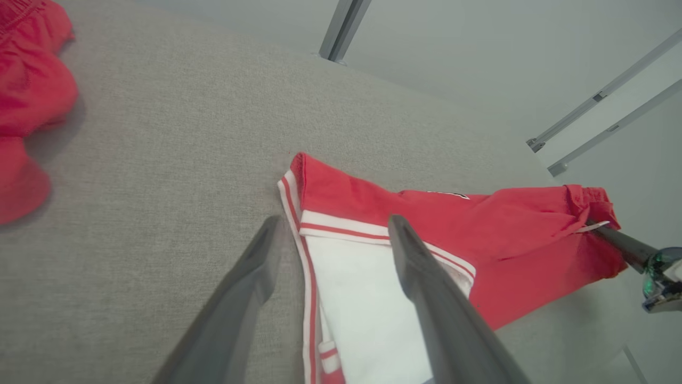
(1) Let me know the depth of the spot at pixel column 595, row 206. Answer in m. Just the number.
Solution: 0.32
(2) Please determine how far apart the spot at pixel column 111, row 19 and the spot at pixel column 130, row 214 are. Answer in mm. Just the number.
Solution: 226
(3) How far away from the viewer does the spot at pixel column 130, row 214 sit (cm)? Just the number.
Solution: 16
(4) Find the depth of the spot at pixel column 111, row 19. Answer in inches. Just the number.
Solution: 9
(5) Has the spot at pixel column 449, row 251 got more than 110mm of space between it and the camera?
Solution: yes
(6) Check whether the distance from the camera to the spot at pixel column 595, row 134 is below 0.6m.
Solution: no
